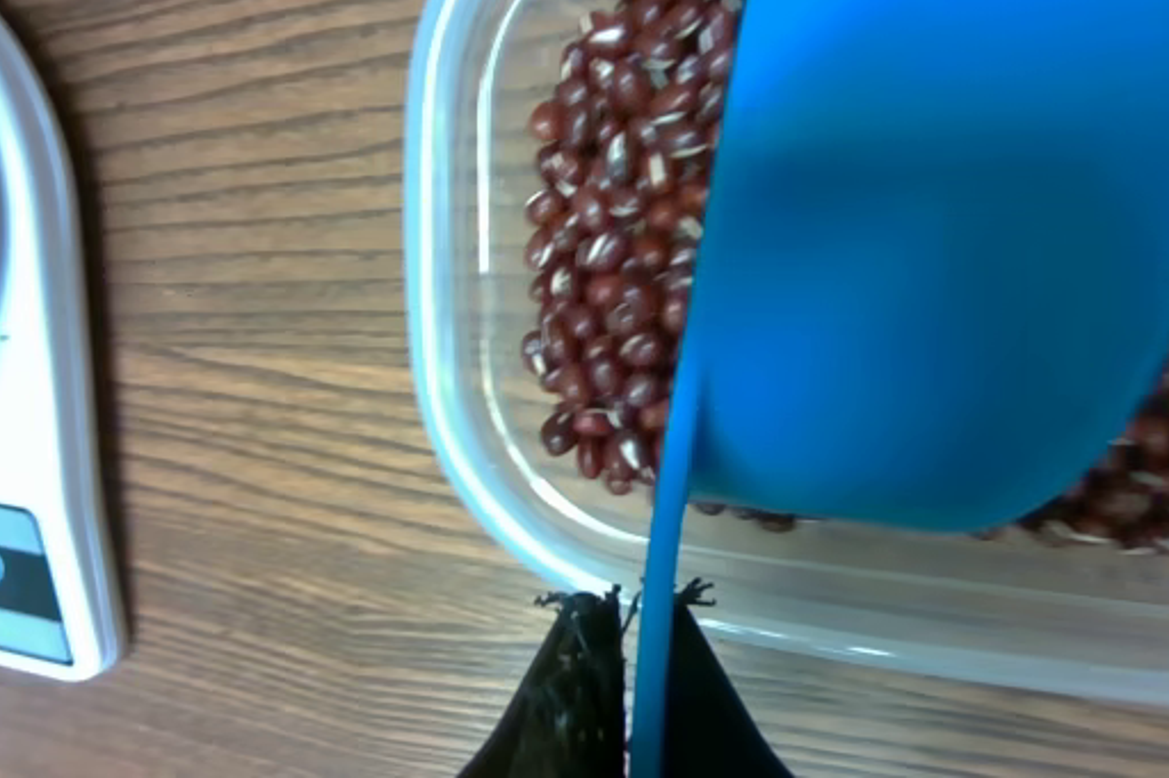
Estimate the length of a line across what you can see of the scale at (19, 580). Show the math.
True size: about 18.7 cm
Opposite edges: (22, 53), (22, 669)
Apparent size = 669 - 53 = 616 px
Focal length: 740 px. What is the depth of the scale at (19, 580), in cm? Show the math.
Depth = focal length * true size / apparent size = 740 * 18.7 / 616 = 22.5 cm
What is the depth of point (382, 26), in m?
0.184
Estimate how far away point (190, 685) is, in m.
0.237
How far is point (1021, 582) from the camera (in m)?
0.164
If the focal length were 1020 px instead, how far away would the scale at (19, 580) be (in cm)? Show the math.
Depth = focal length * true size / apparent size = 1020 * 18.7 / 616 = 31.0 cm
